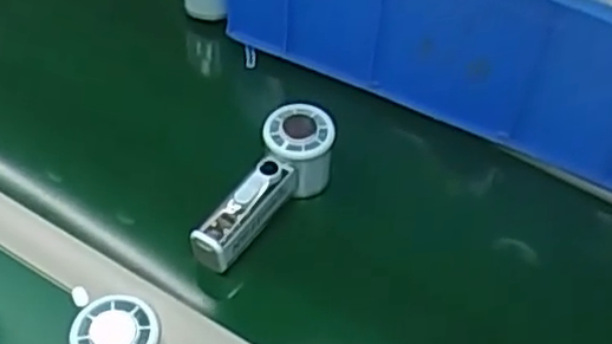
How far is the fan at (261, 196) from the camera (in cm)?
64.9
